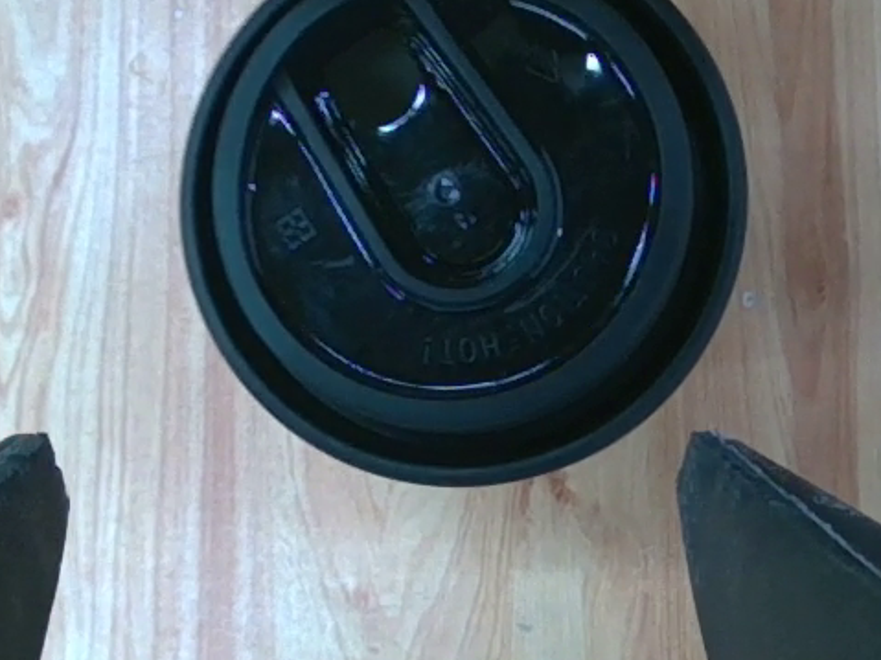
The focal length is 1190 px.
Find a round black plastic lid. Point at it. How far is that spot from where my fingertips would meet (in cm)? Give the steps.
Where the fingertips would meet: at (366, 474), depth: about 14.9 cm
Round black plastic lid: at (464, 182), depth: about 17.3 cm
Forward = object depth - fingertip depth = 17.3 - 14.9 = 2.4 cm
Right of the fingertips: about 1.4 cm
Down from the fingertips: about -4.0 cm
Distance = sqrt(forward^2 + right^2 + down^2) = sqrt(2.4^2 + 1.4^2 + (-4.0)^2) = 4.9 cm
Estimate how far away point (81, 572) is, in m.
0.289
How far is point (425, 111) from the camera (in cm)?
17.5
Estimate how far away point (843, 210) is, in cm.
26.7
